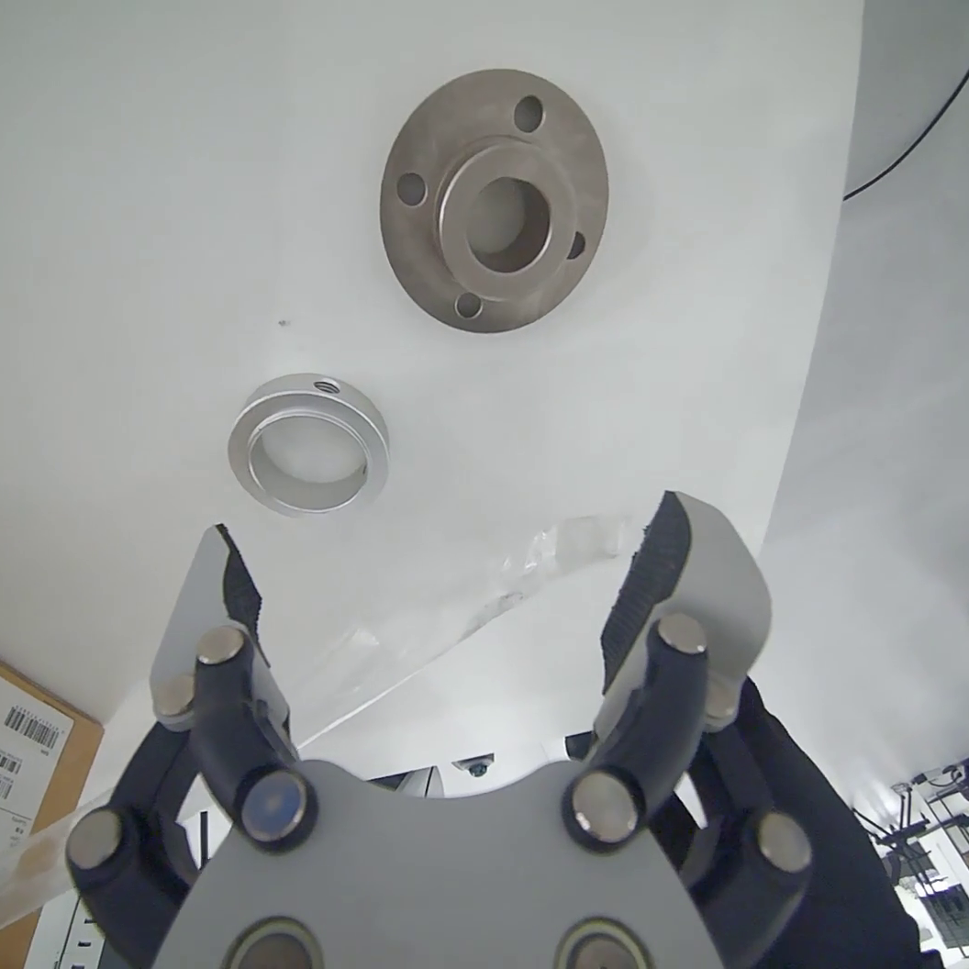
Prompt: Reading the picture downward from its upper edge, which comes last, the grey round flange located at [300, 395] or the grey steel flange located at [484, 129]?
Response: the grey round flange

Prompt: In which direction, rightward or leftward from the camera, would a sideways sweep of the grey round flange located at [300, 395] bring it into contact with the grey steel flange located at [484, 129]?
Response: rightward

Prompt: If a depth cutoff kept only the closer of the grey steel flange located at [484, 129] and the grey round flange located at [300, 395], would the grey steel flange located at [484, 129] be cut out?
Response: no

Prompt: If the grey steel flange located at [484, 129] and the grey round flange located at [300, 395] were lined up directly in front of the lens without changing how far each is from it, which would be at least partly hidden, the grey round flange located at [300, 395] or the grey steel flange located at [484, 129]?
Response: the grey round flange

Prompt: Would it be a mistake to describe the grey steel flange located at [484, 129] as being to the right of the grey round flange located at [300, 395] in this photo?
Response: no

